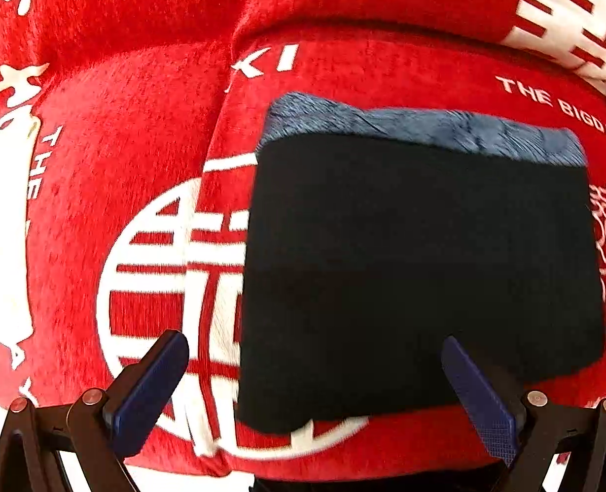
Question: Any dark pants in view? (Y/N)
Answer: Y.

